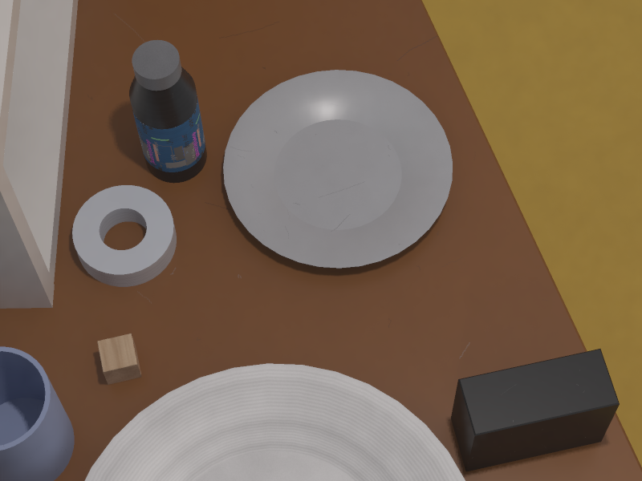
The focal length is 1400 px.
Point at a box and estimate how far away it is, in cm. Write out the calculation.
Location: (533, 410)
Opposite edges: (453, 427), (615, 391)
Apparent size = √((615 − 453)² + (427 − 391)²) = 166 px
Real size ≈ 10.5 cm
Distance from the camera = focal length × real size ÷ apparent size = 1400 × 10.5 ÷ 166 = 88.6 cm
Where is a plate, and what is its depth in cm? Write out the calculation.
Location: (338, 168)
Opposite edges: (223, 168), (452, 168)
Apparent size = 452 − 223 = 229 px
Real size ≈ 15.7 cm
Distance from the camera = focal length × real size ÷ apparent size = 1400 × 15.7 ÷ 229 = 96.0 cm
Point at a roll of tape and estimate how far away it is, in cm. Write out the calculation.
Location: (135, 258)
Opposite edges: (77, 251), (173, 219)
Apparent size = √((173 − 77)² + (251 − 219)²) = 101 px
Real size ≈ 6.7 cm
Distance from the camera = focal length × real size ÷ apparent size = 1400 × 6.7 ÷ 101 = 92.9 cm
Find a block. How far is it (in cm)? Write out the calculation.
Location: (119, 358)
Opposite edges: (114, 337), (124, 380)
Apparent size = √((124 − 114)² + (380 − 337)²) = 44 px
Real size ≈ 2.8 cm
Distance from the camera = focal length × real size ÷ apparent size = 1400 × 2.8 ÷ 44 = 89.1 cm
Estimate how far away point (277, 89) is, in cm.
99.3
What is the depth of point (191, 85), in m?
0.908
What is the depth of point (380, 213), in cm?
95.9
